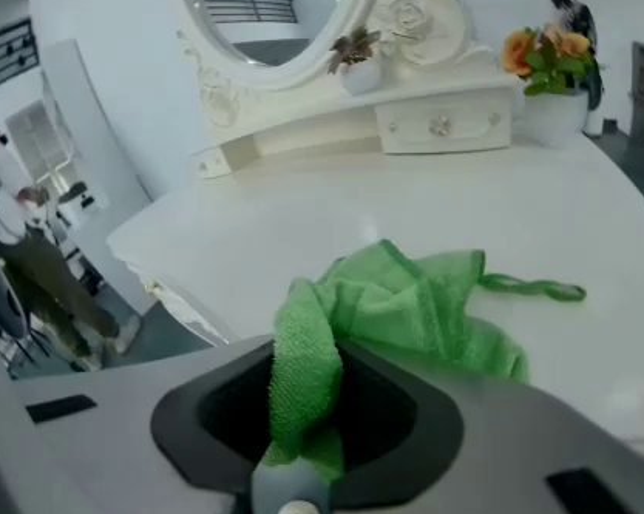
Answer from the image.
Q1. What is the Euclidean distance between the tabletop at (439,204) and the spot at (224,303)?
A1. about 0.208 m

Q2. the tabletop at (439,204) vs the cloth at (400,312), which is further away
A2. the tabletop

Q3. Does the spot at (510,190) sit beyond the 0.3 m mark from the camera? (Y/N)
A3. N

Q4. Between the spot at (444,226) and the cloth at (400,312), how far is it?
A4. about 0.102 m

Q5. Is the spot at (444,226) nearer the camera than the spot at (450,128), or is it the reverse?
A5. the spot at (444,226)

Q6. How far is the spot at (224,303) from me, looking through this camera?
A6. about 0.191 m

